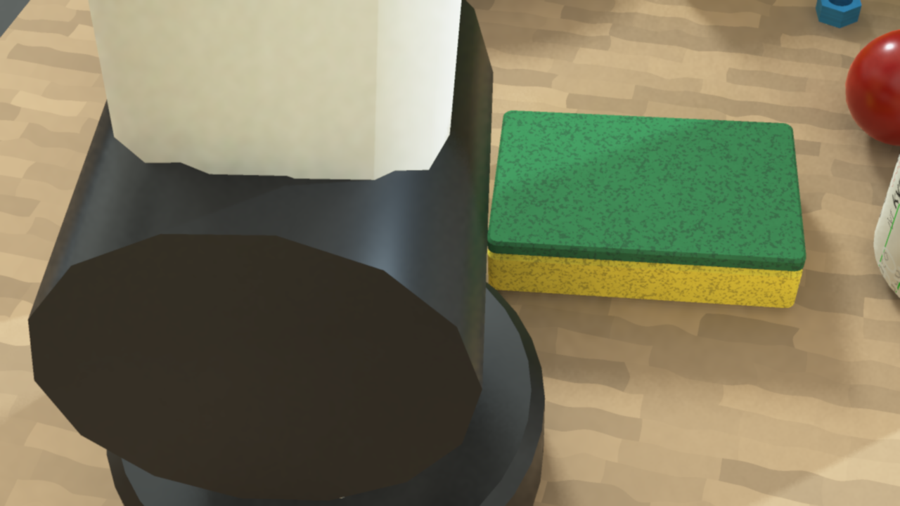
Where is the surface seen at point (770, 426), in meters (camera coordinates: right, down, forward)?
(0.099, 0.054, 0.377)

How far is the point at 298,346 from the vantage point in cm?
25.1

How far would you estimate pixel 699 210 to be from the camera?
1.328 feet

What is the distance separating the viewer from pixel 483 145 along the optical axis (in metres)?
0.30

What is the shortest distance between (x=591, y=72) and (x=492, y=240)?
12.5 cm

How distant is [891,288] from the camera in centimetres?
41.2

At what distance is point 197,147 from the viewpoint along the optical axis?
23.3 centimetres

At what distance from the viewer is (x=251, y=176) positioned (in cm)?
23.6

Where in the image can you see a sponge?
[647,209]

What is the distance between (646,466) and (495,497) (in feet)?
0.21

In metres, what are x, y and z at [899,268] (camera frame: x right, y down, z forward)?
(0.146, 0.005, 0.396)

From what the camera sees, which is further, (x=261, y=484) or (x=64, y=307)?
(x=261, y=484)

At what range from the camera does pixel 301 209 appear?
0.23 metres

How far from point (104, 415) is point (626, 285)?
193 millimetres

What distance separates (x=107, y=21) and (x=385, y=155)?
0.06 m

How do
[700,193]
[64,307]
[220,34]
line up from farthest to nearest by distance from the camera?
[700,193], [64,307], [220,34]

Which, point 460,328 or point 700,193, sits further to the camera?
point 700,193

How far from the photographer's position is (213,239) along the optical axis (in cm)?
22.7
